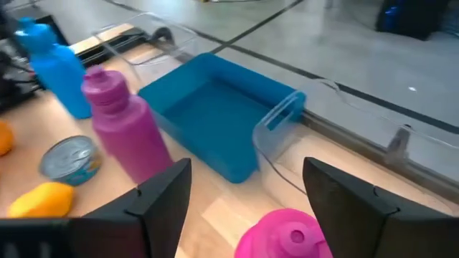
**Trimming a strip off just one side edge, which side, left or right, would you crop to cut out the blue bottle seen at x=56, y=64 but keep the pink bottle seen at x=125, y=127?**
left

**Which is horizontally closer to the left edge of the image, the pink bottle seen at x=125, y=127 or the yellow fruit seen at x=45, y=203?**
the yellow fruit

**If the wrist turned the camera toward the blue bottle seen at x=56, y=64, would it be turning left or right?**
left

**With pixel rows counted downward from the top edge, which has the smaller row number, the yellow fruit seen at x=45, y=203 or the blue bottle seen at x=56, y=64?**
the blue bottle

**Which side of the frame, left or right, holds the yellow fruit seen at x=45, y=203?**
left

